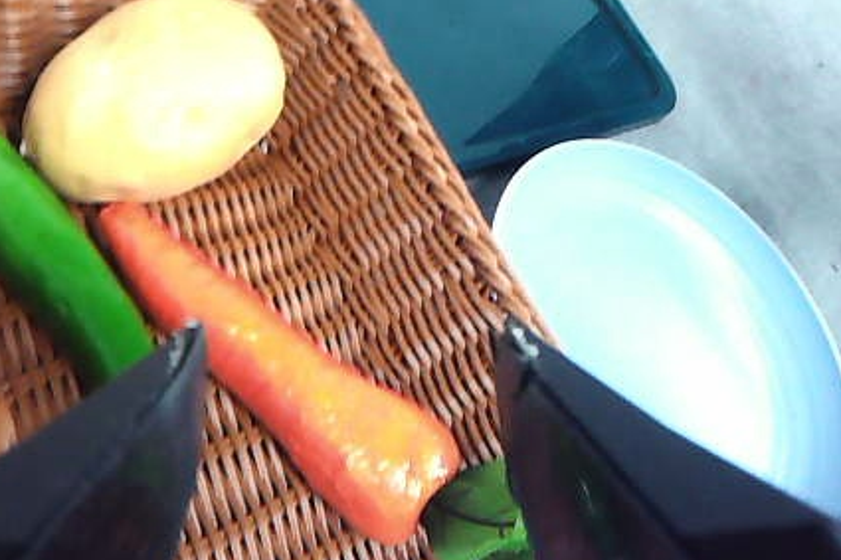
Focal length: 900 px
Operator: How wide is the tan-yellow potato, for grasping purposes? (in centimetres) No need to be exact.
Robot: 6 cm
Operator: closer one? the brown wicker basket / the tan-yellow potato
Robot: The tan-yellow potato
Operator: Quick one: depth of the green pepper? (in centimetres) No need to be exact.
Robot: 26 cm
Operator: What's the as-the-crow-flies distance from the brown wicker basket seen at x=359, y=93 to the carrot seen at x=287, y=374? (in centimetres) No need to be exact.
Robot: 12 cm
